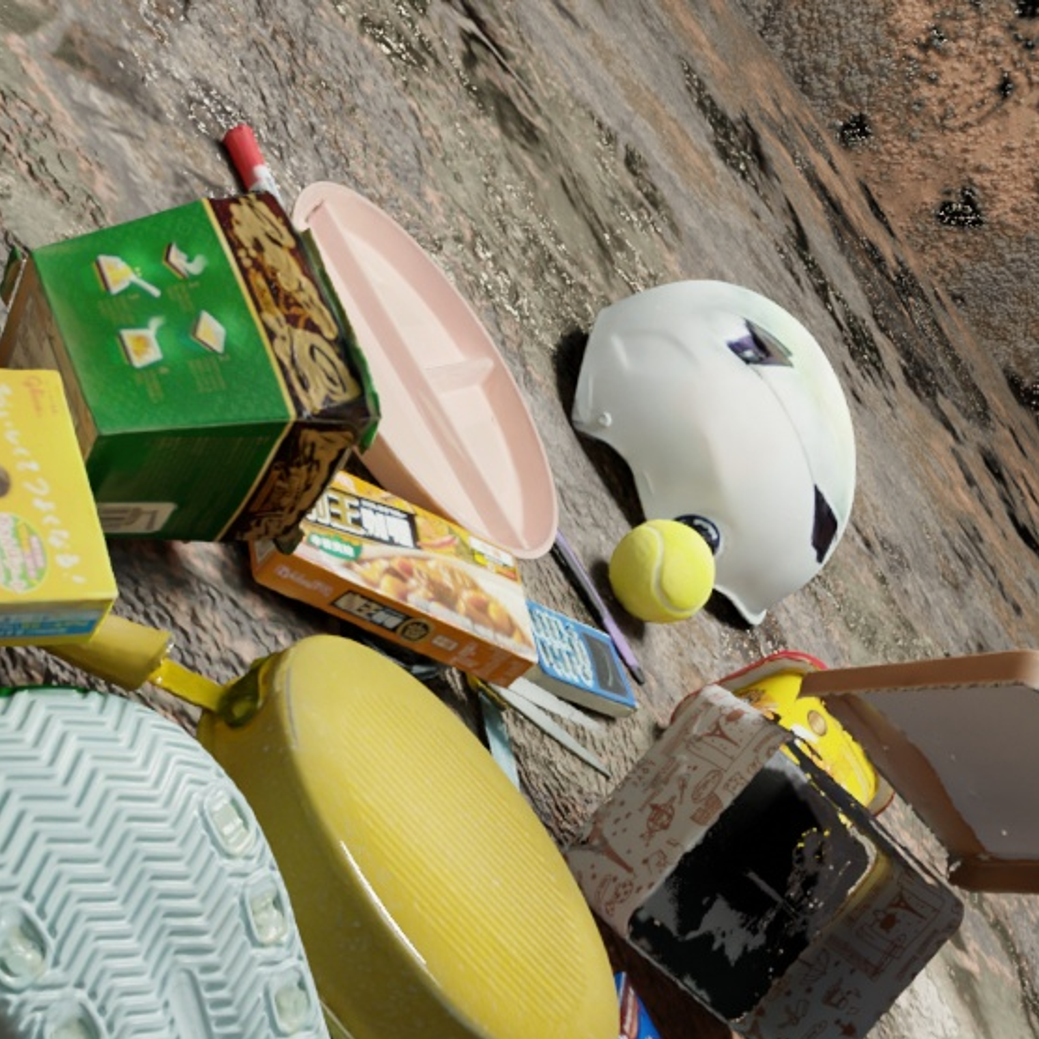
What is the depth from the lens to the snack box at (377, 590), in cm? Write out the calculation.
Opposite edges: (251, 543), (534, 667)
True span across the line of sight ≈ 14.4 cm
Span in the image = sqrt((534 - 251)^2 + (667 - 543)^2) = 309 px
Focal length ≈ 1710 px
Depth = focal length * true span / span in the image = 1710 * 14.4 / 309 = 79.7 cm
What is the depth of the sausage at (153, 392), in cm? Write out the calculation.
Opposite edges: (145, 217), (167, 539)
True span across the line of sight ≈ 13.8 cm
Span in the image = sqrt((167 - 145)^2 + (539 - 217)^2) = 323 px
Depth = focal length * true span / span in the image = 1710 * 13.8 / 323 = 73.1 cm
